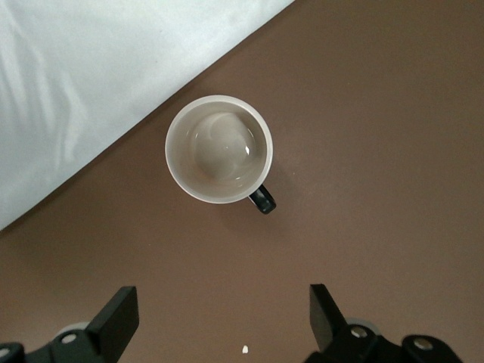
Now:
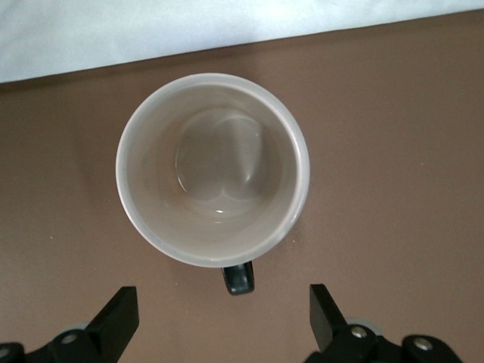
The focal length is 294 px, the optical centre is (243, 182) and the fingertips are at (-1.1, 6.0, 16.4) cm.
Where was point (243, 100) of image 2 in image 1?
[216, 105]
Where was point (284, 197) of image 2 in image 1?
[265, 147]
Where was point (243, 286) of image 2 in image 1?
[268, 206]
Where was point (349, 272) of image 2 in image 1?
[340, 175]
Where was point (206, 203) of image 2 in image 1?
[228, 177]
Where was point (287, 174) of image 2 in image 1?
[262, 134]
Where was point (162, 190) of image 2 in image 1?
[199, 180]
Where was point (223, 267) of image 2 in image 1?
[249, 196]
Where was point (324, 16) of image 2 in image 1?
[239, 31]
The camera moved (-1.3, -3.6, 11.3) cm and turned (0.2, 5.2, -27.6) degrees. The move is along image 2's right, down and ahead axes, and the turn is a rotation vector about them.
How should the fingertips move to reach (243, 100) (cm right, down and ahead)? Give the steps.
Same point in image 1: (216, 105)
Lens distortion: small
Without the rotation = (216, 105) rotated by (-0.2, -5.2, 27.6) degrees = (229, 95)
Parallax in x = 229 - 243 = -14 px
Pixels from centre = 229 - 243 = -14 px
Depth = (focal length * move right - pixels from centre * move ahead) / parallax = (294 * (-1.3) - (-14) * 11.3) / (-14) = (-382.2 - (-158.2)) / (-14) = -224 / (-14) = 16.0 cm
Right of the camera = (x - centre x) * depth / focal length = (243 - 243) * 16.0 / 294 = 0.0 cm
Down from the camera = (y - centre y) * depth / focal length = (100 - 182) * 16.0 / 294 = -4.5 cm
From the fingertips = (right, down, depth) - fingertips = (0.0, -4.5, 16.0) - (-1.1, 6.0, 16.4) = (1.1, -10.5, -0.4) cm
Between the fingers? no
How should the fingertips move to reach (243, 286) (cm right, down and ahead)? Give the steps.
Same point in image 1: (268, 206)
Lens distortion: small
Without the rotation = (268, 206) rotated by (-0.2, -5.2, 27.6) degrees = (228, 209)
Parallax in y = 209 - 286 = -77 px
Pixels from centre = 209 - 182 = 27 px
Depth = (focal length * move down - pixels from centre * move ahead) / parallax = (294 * (-3.6) - 27 * 11.3) / (-77) = (-1058.4 - 305.1) / (-77) = -1363.5 / (-77) = 17.7 cm
Right of the camera = (x - centre x) * depth / focal length = (243 - 243) * 17.7 / 294 = 0.0 cm
Down from the camera = (y - centre y) * depth / focal length = (286 - 182) * 17.7 / 294 = 6.3 cm
From the fingertips = (right, down, depth) - fingertips = (0.0, 6.3, 17.7) - (-1.1, 6.0, 16.4) = (1.1, 0.3, 1.3) cm
Between the fingers? maybe
